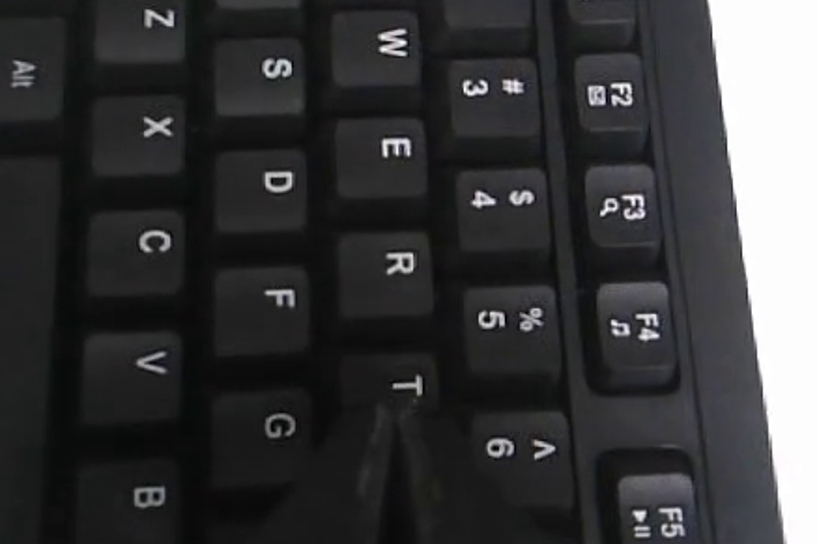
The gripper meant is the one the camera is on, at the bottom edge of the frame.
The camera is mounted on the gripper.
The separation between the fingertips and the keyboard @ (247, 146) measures 0.07 m.
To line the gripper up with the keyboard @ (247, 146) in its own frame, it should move 0.02 m to the left and 0.04 m up.
